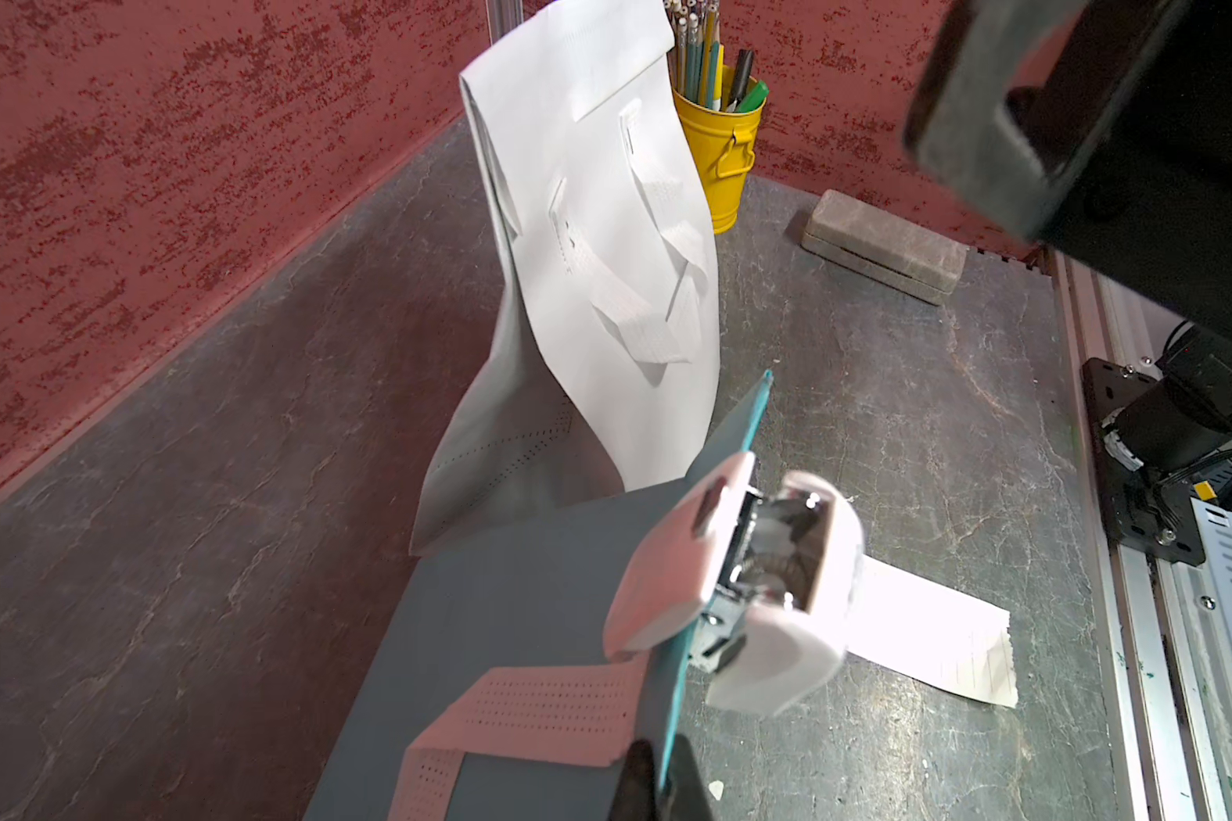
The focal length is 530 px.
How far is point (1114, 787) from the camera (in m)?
0.323
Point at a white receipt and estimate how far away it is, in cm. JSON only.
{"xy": [927, 630], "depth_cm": 36.2}
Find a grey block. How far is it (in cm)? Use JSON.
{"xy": [922, 256], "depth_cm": 53.8}
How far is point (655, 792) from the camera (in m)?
0.079
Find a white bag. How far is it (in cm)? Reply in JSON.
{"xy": [609, 337], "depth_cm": 23.3}
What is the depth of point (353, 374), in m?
0.414
